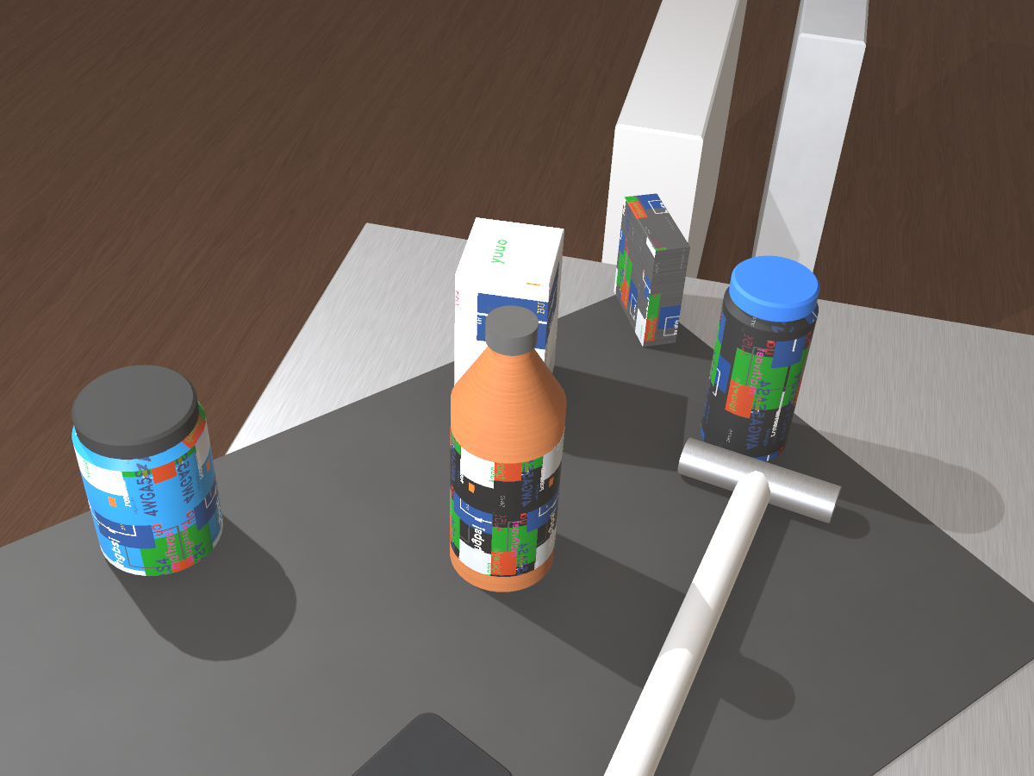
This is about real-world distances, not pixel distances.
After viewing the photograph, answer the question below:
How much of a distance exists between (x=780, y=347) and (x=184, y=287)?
73.98 inches

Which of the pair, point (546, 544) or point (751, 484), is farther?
point (751, 484)

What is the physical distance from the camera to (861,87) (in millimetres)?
3275

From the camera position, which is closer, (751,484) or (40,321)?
(751,484)

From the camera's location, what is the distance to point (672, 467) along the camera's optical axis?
2.974ft

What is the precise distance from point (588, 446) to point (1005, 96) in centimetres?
276.5

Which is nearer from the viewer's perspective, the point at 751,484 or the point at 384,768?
the point at 384,768

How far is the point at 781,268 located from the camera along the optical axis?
0.85m

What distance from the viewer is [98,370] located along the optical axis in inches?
90.79

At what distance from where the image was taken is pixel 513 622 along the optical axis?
79.4 centimetres

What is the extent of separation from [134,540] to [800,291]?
456mm

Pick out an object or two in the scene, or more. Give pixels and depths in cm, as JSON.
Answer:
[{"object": "box", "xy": [650, 269], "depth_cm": 96.5}, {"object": "bottle", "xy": [506, 458], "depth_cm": 73.4}]

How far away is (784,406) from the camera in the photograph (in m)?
0.88

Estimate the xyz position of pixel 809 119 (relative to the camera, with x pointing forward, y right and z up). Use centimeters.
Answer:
(188.7, 44.0, 40.4)

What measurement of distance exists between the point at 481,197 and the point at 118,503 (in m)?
2.11

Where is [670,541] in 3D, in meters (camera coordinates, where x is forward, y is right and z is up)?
(0.852, 0.104, -0.104)

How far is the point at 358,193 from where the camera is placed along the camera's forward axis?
2.79 m

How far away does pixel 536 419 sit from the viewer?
72.6cm
